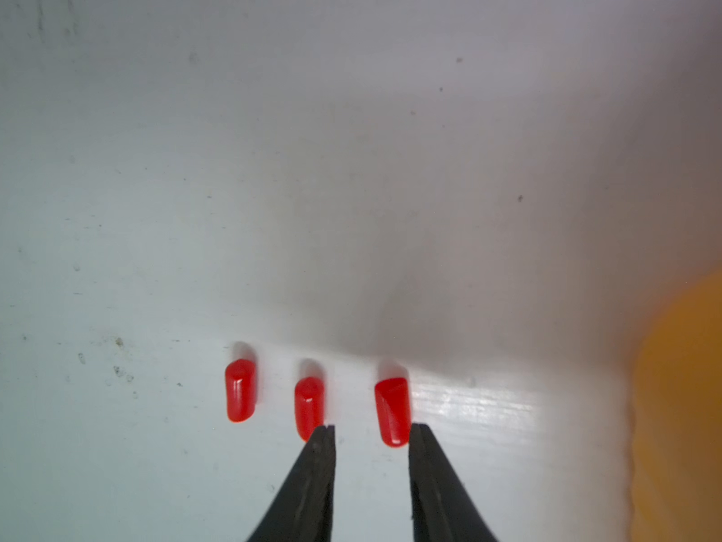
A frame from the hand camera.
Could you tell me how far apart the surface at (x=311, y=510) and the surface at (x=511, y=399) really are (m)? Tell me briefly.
Straight line: 0.078 meters.

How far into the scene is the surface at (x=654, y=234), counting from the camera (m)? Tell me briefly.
Roughly 0.087 meters from the viewpoint.

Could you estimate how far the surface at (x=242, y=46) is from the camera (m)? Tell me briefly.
Somewhere near 0.109 meters.

